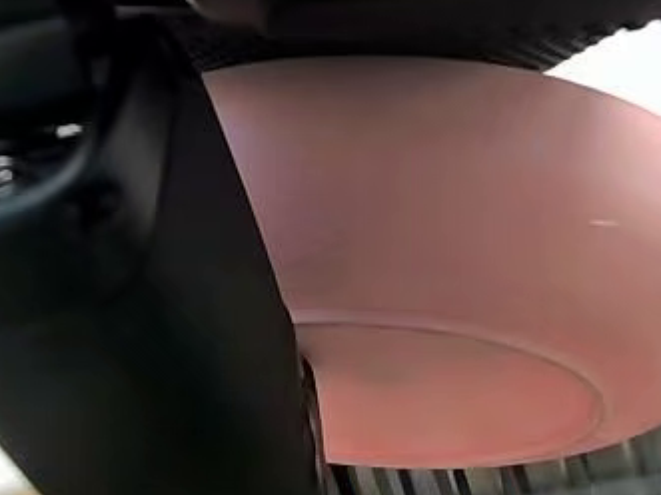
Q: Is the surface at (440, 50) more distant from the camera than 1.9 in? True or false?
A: True
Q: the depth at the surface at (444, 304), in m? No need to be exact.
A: Approximately 0.09 m
